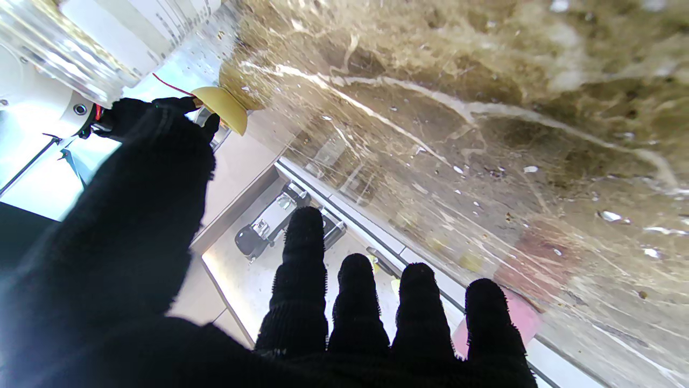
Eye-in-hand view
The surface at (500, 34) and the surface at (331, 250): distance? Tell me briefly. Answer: Somewhere around 64.3 cm.
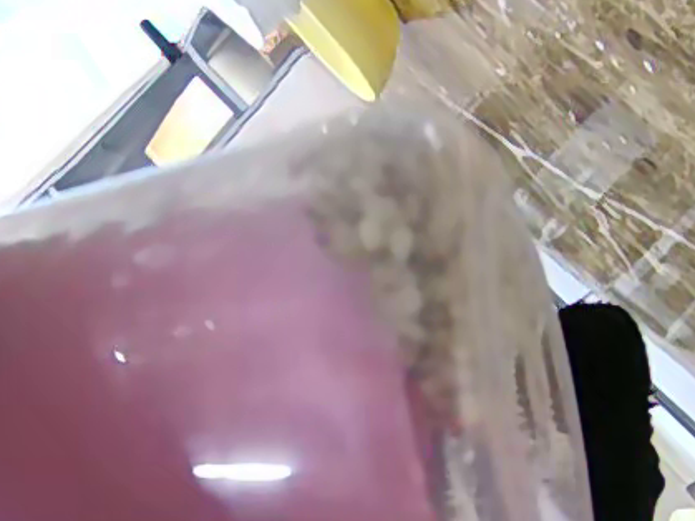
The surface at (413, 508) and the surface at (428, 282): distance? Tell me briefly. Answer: Somewhere around 1.9 cm.
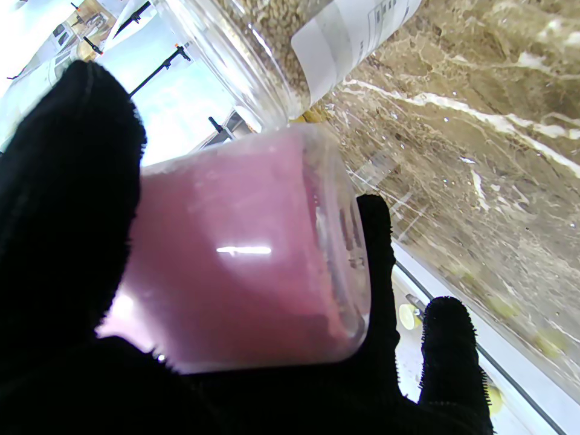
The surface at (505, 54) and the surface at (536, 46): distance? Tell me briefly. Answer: Somewhere around 1.4 cm.
